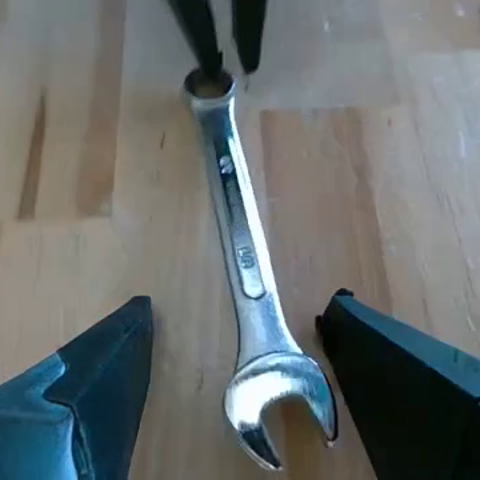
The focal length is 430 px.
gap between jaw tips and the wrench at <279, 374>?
Estimated at 0.7 inches.
